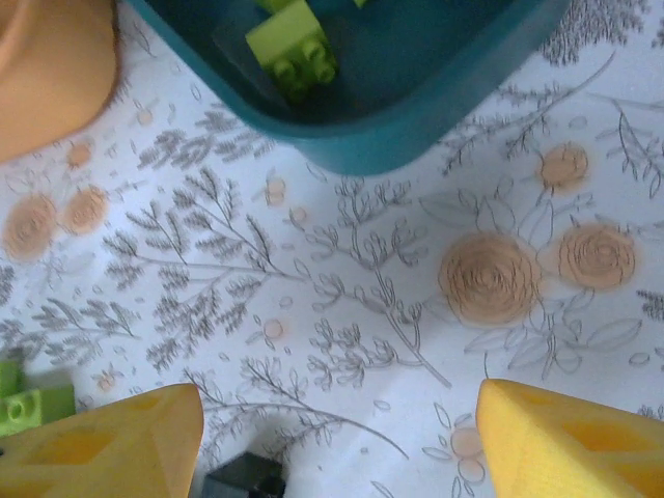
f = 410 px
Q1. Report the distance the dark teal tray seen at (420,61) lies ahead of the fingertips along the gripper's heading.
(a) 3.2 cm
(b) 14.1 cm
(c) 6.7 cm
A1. b

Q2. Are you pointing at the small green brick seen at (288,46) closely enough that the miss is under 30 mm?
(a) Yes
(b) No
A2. b

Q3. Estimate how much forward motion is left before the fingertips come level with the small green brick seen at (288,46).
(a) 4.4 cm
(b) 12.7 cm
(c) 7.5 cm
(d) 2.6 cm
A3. b

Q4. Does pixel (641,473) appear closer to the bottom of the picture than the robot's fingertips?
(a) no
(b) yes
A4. b

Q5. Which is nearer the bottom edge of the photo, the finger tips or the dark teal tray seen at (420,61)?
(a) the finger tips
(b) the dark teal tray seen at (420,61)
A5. a

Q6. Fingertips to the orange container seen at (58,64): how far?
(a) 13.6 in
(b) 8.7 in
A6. b

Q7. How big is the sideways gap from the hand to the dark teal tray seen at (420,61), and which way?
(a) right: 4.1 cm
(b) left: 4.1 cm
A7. a

